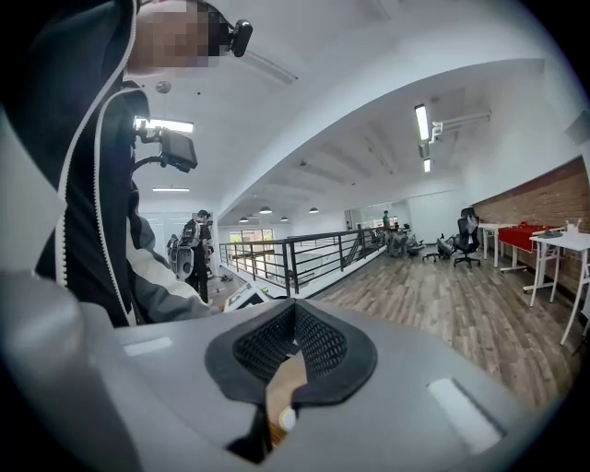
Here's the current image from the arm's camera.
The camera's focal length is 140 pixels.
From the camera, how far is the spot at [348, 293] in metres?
Roughly 2.09m.

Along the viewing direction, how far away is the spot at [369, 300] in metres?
Roughly 1.73m.

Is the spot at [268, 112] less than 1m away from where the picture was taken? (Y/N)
N.

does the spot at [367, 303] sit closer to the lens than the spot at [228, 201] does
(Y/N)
Y.

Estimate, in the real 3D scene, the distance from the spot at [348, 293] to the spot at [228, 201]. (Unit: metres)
Roughly 4.10m.

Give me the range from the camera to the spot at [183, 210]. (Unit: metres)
Roughly 4.47m.

